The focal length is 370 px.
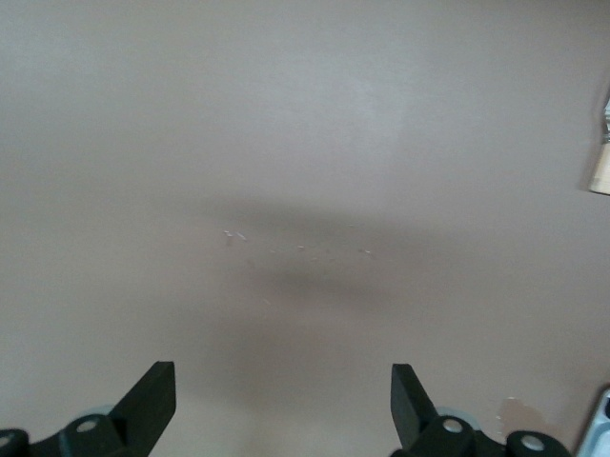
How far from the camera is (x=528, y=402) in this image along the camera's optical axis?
0.54m

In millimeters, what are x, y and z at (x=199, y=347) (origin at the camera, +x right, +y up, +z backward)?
(-168, -177, -570)

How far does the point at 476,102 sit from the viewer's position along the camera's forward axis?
458 mm

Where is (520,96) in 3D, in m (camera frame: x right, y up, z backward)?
(0.262, 0.168, -0.451)

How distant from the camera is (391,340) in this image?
1.767 feet

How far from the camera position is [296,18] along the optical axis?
1.493 ft

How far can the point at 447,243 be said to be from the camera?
50.0 cm

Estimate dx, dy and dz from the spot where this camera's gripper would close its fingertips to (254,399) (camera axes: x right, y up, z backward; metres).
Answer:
(-0.075, -0.202, -0.417)

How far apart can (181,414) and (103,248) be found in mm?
297

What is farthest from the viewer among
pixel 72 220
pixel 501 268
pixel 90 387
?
pixel 90 387

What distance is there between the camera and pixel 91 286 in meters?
0.56

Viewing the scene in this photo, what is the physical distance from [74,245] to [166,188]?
175mm

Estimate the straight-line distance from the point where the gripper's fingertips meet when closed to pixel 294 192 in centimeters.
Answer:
35.9

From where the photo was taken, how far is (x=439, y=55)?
45.0cm

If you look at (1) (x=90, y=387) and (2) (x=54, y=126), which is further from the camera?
(1) (x=90, y=387)

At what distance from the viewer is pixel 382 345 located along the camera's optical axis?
54.1cm

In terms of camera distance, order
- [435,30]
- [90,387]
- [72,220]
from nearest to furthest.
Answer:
[435,30], [72,220], [90,387]

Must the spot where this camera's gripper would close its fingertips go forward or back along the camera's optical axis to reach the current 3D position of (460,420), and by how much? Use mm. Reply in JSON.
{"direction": "back", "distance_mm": 58}

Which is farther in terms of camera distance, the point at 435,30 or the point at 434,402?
the point at 434,402

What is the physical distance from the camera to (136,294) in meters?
0.56

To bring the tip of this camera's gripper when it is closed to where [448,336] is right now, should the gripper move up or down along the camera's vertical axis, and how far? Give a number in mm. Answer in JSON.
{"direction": "down", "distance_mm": 88}

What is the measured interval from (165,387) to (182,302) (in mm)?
438

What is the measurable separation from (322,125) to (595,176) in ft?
1.15

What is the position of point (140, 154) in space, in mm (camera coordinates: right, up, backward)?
(-233, 109, -512)

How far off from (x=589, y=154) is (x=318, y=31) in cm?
37.2

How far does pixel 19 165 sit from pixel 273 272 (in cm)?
40.1

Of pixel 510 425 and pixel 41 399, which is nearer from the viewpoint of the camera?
pixel 510 425
